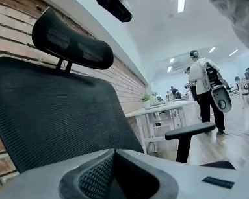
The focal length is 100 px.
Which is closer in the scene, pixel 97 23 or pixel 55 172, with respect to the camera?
pixel 55 172

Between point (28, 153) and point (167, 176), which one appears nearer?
point (167, 176)

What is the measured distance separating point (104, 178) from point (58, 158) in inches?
7.32

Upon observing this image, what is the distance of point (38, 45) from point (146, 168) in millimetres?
373

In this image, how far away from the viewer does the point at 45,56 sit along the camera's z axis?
352mm

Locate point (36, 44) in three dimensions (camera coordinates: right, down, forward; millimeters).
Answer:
(-253, -166, 199)

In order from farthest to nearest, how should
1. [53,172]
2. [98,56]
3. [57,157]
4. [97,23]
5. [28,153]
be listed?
[97,23] → [98,56] → [57,157] → [28,153] → [53,172]

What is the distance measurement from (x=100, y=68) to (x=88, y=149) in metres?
0.397

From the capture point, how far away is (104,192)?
73mm

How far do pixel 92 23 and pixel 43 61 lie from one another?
53.6 centimetres

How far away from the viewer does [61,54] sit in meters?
0.297

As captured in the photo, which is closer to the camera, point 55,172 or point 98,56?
point 55,172

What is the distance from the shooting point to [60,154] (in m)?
0.195

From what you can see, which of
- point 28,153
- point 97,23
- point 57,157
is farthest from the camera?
point 97,23

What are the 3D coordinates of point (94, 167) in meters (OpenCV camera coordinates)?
(-0.024, 0.057, 0.070)

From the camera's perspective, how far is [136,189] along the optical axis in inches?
2.72

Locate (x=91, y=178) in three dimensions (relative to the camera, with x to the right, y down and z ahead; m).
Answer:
(-0.026, 0.064, 0.063)

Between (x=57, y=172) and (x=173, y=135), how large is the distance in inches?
21.20

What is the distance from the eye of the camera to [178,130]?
0.505 metres

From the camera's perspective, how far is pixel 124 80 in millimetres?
1304

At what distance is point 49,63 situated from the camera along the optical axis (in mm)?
364

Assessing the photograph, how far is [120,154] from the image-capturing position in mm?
92

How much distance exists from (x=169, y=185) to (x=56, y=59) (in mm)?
576
